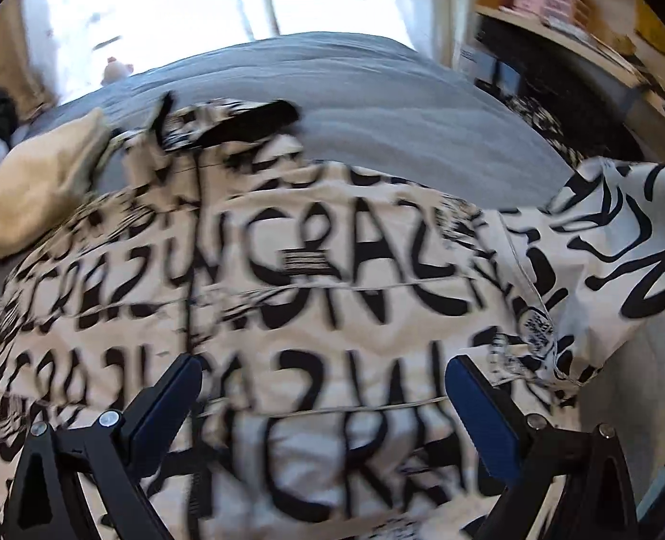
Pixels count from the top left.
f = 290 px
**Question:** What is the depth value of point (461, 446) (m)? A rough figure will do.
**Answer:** 0.17 metres

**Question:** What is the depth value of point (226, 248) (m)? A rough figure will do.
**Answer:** 0.28 metres

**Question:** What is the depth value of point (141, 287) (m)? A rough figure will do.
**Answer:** 0.25 metres

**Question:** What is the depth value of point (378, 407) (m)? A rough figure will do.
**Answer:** 0.20 metres

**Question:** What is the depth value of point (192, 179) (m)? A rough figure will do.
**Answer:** 0.32 metres

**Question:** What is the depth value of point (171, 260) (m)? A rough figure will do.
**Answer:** 0.27 metres

